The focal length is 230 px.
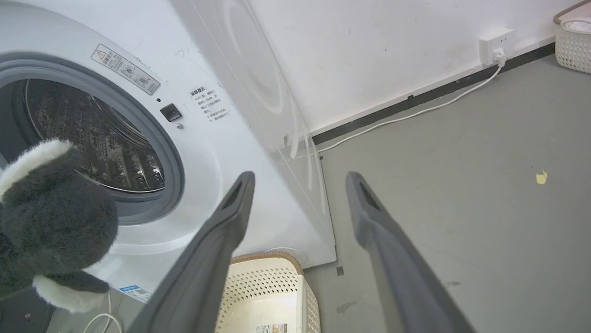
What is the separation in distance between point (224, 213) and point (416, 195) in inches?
24.95

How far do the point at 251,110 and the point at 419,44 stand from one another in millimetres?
687

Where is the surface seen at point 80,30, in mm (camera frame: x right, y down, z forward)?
(-252, -159, 254)

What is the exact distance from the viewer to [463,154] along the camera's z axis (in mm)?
639

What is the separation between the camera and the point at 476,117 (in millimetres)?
710

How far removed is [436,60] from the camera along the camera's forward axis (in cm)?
76.6

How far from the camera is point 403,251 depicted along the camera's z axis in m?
0.070

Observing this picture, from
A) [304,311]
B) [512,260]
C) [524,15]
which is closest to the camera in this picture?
[304,311]

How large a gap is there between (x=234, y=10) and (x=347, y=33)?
0.394 metres

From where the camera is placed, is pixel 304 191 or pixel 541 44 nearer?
pixel 304 191

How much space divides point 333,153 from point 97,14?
30.13 inches

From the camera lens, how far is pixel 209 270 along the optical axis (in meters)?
0.065

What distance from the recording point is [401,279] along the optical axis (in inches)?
2.52

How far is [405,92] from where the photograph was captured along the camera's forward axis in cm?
82.8

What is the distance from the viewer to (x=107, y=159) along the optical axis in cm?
55.4

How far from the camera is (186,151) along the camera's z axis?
1.196ft

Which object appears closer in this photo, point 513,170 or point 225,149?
point 225,149

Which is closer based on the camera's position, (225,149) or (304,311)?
(225,149)

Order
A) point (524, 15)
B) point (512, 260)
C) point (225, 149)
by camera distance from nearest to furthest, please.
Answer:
point (225, 149), point (512, 260), point (524, 15)

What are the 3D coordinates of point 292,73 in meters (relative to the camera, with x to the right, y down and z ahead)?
(-0.011, -0.319, 0.781)

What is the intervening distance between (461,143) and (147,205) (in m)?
0.831

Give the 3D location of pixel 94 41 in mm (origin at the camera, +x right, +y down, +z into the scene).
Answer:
(-242, -150, 263)

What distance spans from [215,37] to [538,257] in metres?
0.664
